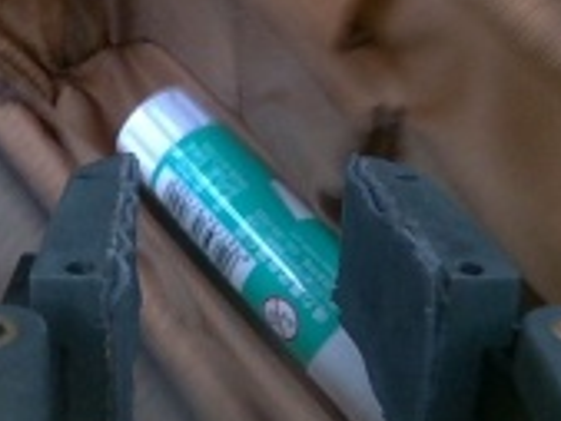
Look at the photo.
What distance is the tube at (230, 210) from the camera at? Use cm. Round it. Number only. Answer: 15
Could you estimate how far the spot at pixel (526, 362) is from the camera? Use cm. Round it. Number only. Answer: 7
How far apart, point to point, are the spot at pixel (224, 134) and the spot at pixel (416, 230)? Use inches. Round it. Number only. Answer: 3
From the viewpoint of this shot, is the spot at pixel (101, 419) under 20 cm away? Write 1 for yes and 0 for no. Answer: 1
